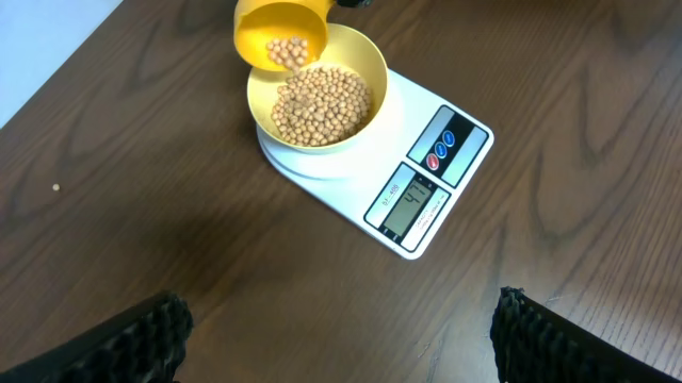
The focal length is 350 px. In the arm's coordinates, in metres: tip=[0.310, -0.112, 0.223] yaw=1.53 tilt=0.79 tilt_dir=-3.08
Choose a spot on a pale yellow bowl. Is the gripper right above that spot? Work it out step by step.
Pale yellow bowl: at (352, 52)
Spot straight below the gripper: (366, 311)
Offset right in the image ≈ -0.008 m
Offset up in the image ≈ 0.223 m
Image right, in the arm's axes = (cos(yaw), sin(yaw)) = (cos(1.53), sin(1.53)) = (0.041, 0.999)
Image up, in the arm's axes = (-sin(yaw), cos(yaw)) = (-0.999, 0.041)
Move = offset right × image right + offset up × image up = -0.008 × (0.041, 0.999) + 0.223 × (-0.999, 0.041) = (-0.223, 0.001) m
Target = tip + move = (0.310, -0.112) + (-0.223, 0.001) = (0.087, -0.111) m
Length of the move = √((-0.223)² + 0.001²) = 0.223 m
Lined up (within 0.02 m)? 0.223 ≥ 0.02, so no
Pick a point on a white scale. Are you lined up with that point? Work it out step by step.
White scale: at (391, 182)
Spot straight below the gripper: (366, 311)
Offset right in the image ≈ 0.024 m
Offset up in the image ≈ 0.113 m
Image right, in the arm's axes = (cos(yaw), sin(yaw)) = (cos(1.53), sin(1.53)) = (0.041, 0.999)
Image up, in the arm's axes = (-sin(yaw), cos(yaw)) = (-0.999, 0.041)
Move = offset right × image right + offset up × image up = 0.024 × (0.041, 0.999) + 0.113 × (-0.999, 0.041) = (-0.112, 0.029) m
Target = tip + move = (0.310, -0.112) + (-0.112, 0.029) = (0.198, -0.083) m
Length of the move = √((-0.112)² + 0.029²) = 0.116 m
Lined up (within 0.02 m)? 0.116 ≥ 0.02, so no
